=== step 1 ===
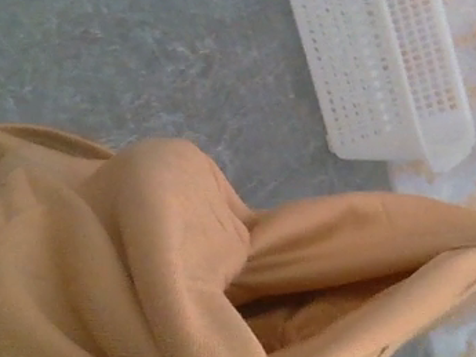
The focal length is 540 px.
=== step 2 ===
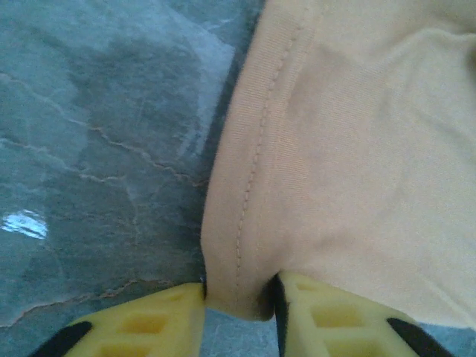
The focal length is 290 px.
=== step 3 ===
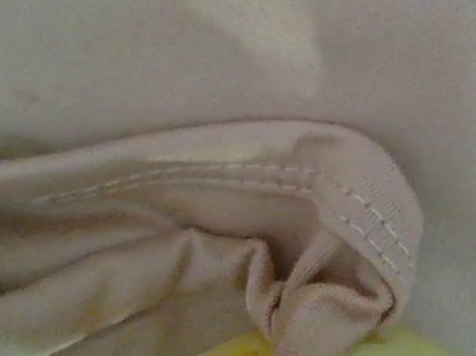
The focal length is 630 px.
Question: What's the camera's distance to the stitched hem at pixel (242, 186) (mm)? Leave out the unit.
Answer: 86

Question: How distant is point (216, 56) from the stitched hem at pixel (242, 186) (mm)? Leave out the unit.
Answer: 18

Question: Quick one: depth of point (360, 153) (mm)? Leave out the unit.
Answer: 85

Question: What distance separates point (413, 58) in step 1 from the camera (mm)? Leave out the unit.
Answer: 702

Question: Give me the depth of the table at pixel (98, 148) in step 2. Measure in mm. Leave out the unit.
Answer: 74

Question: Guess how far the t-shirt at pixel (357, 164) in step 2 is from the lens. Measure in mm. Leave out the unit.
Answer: 99

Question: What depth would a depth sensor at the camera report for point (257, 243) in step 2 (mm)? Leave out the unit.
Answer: 89

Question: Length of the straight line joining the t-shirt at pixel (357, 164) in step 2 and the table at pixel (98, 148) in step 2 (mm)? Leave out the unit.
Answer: 81

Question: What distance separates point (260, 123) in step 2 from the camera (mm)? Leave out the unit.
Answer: 83

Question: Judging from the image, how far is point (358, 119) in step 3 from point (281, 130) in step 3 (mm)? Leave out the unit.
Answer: 12

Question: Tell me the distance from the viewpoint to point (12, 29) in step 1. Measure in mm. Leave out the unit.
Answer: 288

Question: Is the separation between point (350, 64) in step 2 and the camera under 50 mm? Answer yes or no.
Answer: no

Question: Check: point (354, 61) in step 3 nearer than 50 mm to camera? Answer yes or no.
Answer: no

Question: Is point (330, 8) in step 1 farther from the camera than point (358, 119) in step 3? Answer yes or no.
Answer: yes

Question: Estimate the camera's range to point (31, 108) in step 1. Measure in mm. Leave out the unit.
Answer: 285

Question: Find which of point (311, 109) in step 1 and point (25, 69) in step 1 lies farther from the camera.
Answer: point (311, 109) in step 1

